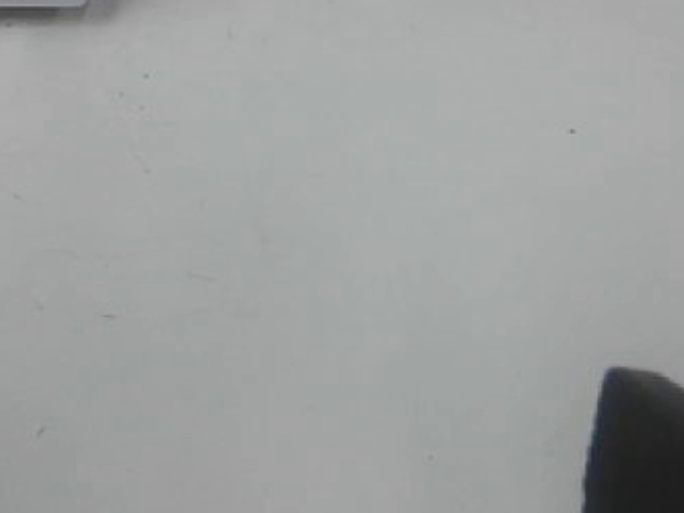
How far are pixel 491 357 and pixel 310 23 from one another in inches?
8.43

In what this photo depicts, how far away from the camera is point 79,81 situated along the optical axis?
0.504 meters

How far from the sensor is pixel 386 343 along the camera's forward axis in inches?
16.33

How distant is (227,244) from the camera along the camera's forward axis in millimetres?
443

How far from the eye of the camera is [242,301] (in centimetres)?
42.5

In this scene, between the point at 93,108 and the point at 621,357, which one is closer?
the point at 621,357

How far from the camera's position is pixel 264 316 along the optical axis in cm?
42.2

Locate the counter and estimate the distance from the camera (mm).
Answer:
(400, 95), 500 mm

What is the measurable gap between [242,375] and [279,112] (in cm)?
14.6

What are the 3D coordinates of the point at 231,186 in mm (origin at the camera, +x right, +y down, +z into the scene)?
(-50, -32, 463)

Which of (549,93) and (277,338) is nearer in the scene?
(277,338)

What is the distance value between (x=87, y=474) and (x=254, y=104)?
0.199 meters

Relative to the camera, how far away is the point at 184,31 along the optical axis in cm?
52.6

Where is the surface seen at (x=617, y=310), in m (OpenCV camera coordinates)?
(0.110, 0.021, 0.427)

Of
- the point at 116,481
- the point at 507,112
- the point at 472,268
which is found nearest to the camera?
the point at 116,481

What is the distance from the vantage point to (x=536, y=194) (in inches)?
18.24

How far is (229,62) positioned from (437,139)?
114 millimetres

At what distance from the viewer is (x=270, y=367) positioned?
1.336ft
